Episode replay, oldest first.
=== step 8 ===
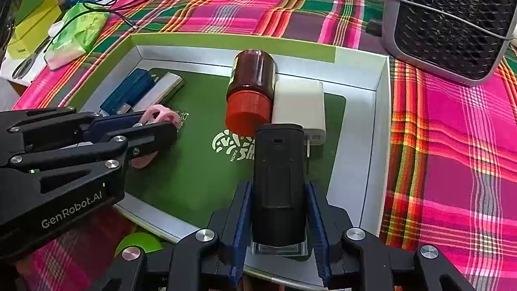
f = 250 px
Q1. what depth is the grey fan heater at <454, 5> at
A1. 130 mm

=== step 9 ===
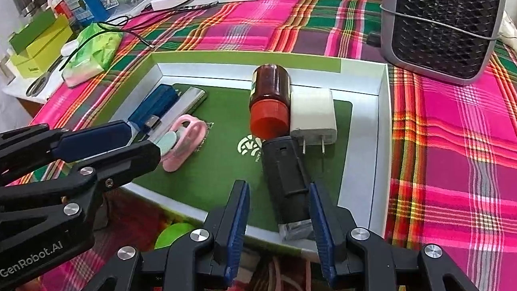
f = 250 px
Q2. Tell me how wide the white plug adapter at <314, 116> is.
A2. 32 mm

